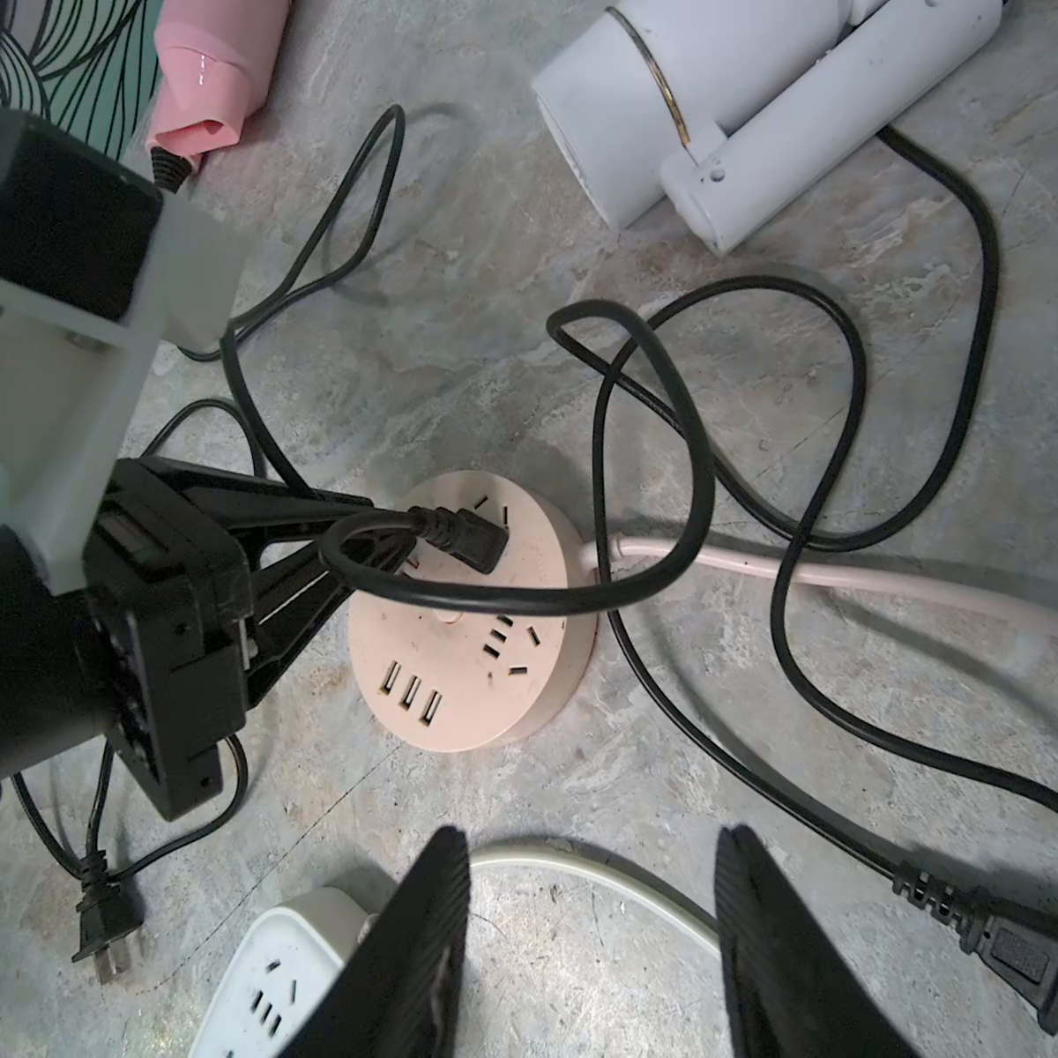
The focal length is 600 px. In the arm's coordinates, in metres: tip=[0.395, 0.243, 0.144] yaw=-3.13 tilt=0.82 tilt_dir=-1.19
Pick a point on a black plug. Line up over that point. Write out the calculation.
Black plug: pixel (474, 540)
Going straight down, the gripper lands at: (717, 780)
Offset right in the picture ≈ -0.082 m
Offset up in the picture ≈ 0.082 m
Picture right, in the arm's axes = (cos(yaw), sin(yaw)) = (cos(-3.13), sin(-3.13)) = (-1.000, -0.012)
Picture up, in the arm's axes = (-sin(yaw), cos(yaw)) = (0.012, -1.000)
Move = offset right × picture right + offset up × picture up = -0.082 × (-1.000, -0.012) + 0.082 × (0.012, -1.000) = (0.083, -0.081) m
New position = tip + move = (0.395, 0.243) + (0.083, -0.081) = (0.478, 0.162) m
Distance to move = √(0.083² + (-0.081)²) = 0.116 m
Lined up already (within 0.02 m)? 0.116 ≥ 0.02, so no
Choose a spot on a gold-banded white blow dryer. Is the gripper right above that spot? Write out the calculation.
Gold-banded white blow dryer: pixel (598, 118)
Going straight down, the gripper lands at: (717, 780)
Offset right in the picture ≈ -0.021 m
Offset up in the picture ≈ 0.225 m
Picture right, in the arm's axes = (cos(yaw), sin(yaw)) = (cos(-3.13), sin(-3.13)) = (-1.000, -0.012)
Picture up, in the arm's axes = (-sin(yaw), cos(yaw)) = (0.012, -1.000)
Move = offset right × picture right + offset up × picture up = -0.021 × (-1.000, -0.012) + 0.225 × (0.012, -1.000) = (0.024, -0.225) m
New position = tip + move = (0.395, 0.243) + (0.024, -0.225) = (0.419, 0.018) m
Distance to move = √(0.024² + (-0.225)²) = 0.226 m
Lined up (within 0.02 m)? 0.226 ≥ 0.02, so no
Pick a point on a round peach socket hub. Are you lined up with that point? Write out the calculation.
Round peach socket hub: pixel (469, 669)
Going straight down, the gripper lands at: (717, 780)
Offset right in the picture ≈ -0.090 m
Offset up in the picture ≈ 0.036 m
Picture right, in the arm's axes = (cos(yaw), sin(yaw)) = (cos(-3.13), sin(-3.13)) = (-1.000, -0.012)
Picture up, in the arm's axes = (-sin(yaw), cos(yaw)) = (0.012, -1.000)
Move = offset right × picture right + offset up × picture up = -0.090 × (-1.000, -0.012) + 0.036 × (0.012, -1.000) = (0.090, -0.035) m
New position = tip + move = (0.395, 0.243) + (0.090, -0.035) = (0.485, 0.208) m
Distance to move = √(0.090² + (-0.035)²) = 0.097 m
Lined up (within 0.02 m)? 0.097 ≥ 0.02, so no
